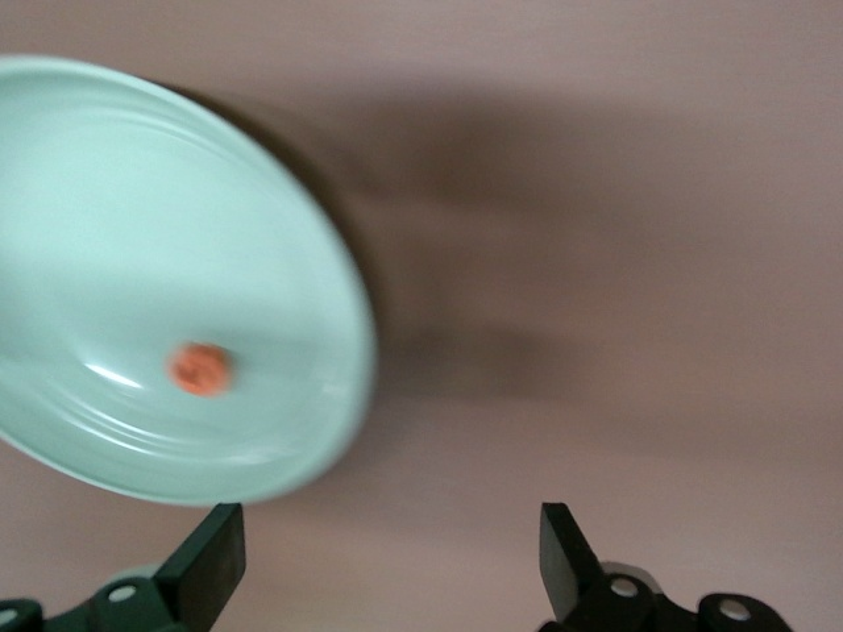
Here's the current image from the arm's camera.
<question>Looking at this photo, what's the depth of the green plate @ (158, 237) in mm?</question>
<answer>around 207mm</answer>
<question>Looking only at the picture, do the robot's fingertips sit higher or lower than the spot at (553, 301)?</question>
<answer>lower</answer>
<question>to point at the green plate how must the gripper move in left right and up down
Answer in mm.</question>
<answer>99mm to the left, then 93mm up</answer>
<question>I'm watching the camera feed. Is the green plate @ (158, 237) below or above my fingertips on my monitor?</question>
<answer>above</answer>
